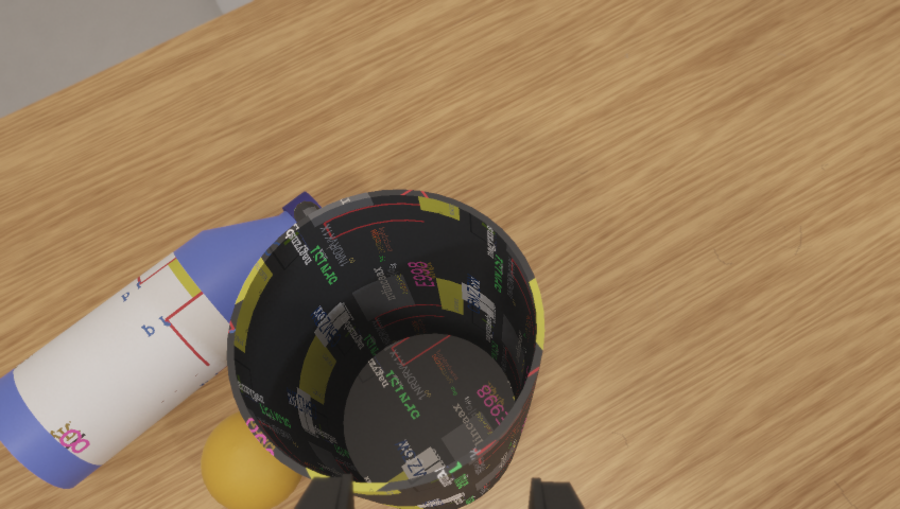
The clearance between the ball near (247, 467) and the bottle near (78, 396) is 2.3cm.
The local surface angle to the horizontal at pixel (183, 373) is 72 degrees.
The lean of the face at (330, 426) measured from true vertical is 5 degrees.
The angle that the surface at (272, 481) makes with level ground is 56 degrees.
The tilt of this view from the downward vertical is 28 degrees.
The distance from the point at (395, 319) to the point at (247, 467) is 8.6cm.
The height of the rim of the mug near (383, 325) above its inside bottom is 10.9cm.
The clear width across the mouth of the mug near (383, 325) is 9.4cm.
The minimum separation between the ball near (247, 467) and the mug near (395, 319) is 1.2cm.
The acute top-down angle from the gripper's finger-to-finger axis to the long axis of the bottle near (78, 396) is 42 degrees.
